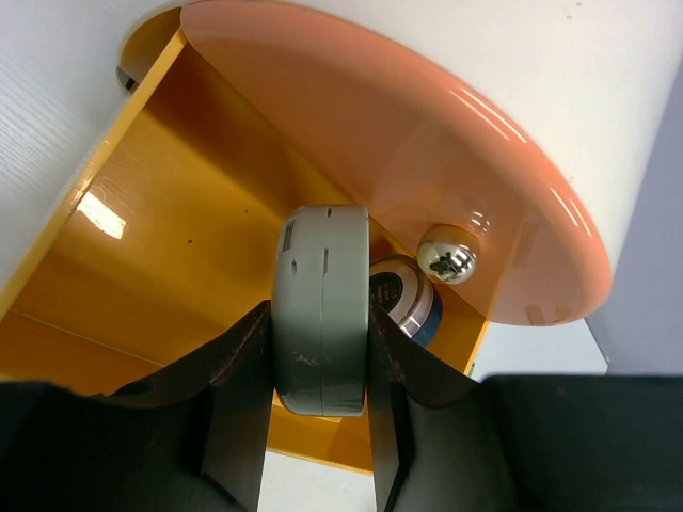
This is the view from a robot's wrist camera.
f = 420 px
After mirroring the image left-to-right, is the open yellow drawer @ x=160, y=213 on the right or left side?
right
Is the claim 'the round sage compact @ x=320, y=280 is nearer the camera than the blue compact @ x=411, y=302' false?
no
